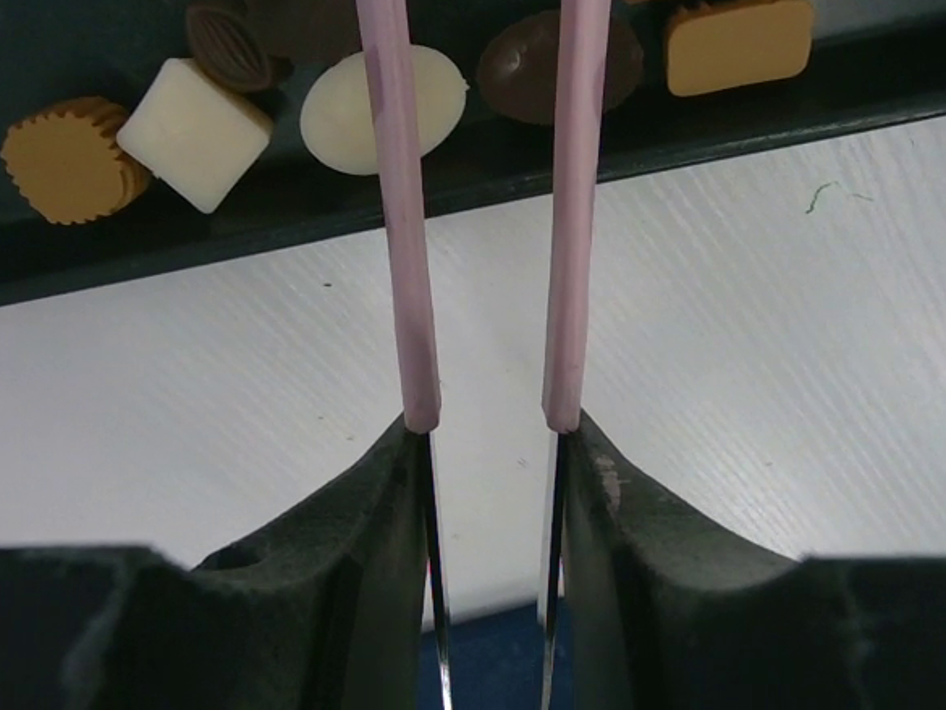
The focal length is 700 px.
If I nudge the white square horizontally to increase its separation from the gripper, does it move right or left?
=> left
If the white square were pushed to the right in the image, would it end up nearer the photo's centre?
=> yes
